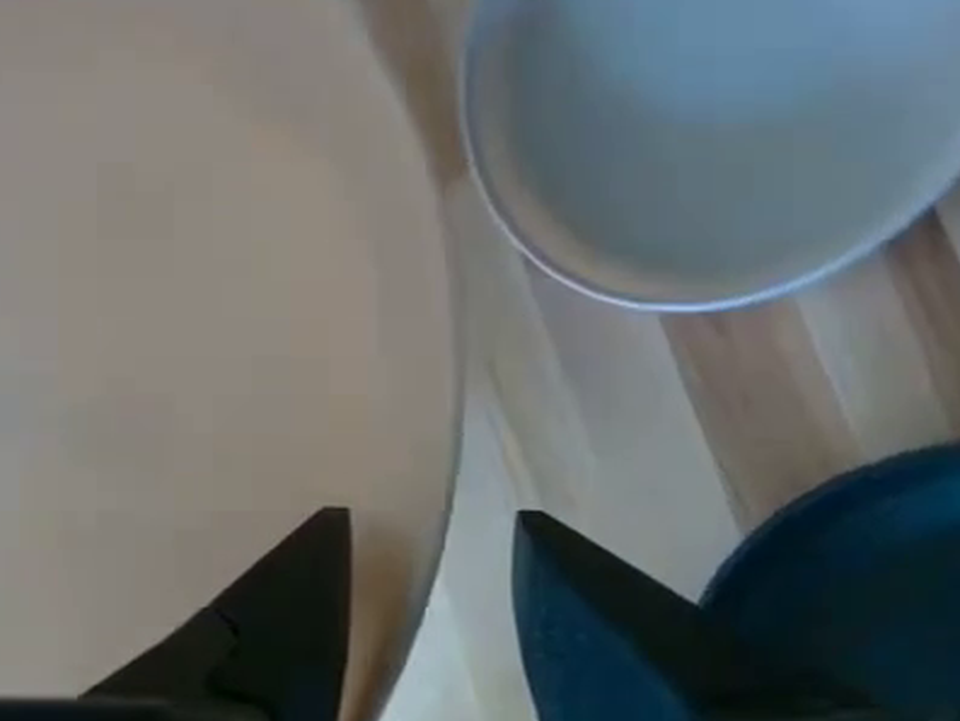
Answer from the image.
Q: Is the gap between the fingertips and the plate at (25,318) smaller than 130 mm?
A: yes
